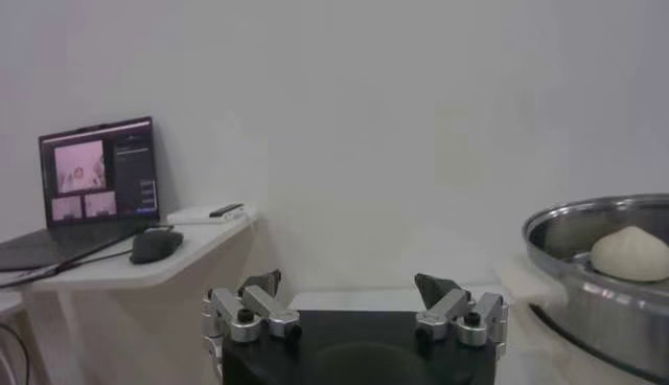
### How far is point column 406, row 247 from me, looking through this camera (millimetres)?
Roughly 739 millimetres.

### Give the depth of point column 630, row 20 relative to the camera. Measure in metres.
That's 0.565 metres.

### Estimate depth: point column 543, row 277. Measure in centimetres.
Estimated at 32.4 centimetres.

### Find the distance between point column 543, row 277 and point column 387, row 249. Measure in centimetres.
43.5 centimetres or so.

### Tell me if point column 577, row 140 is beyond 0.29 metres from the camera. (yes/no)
Yes

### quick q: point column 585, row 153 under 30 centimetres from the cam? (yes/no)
No

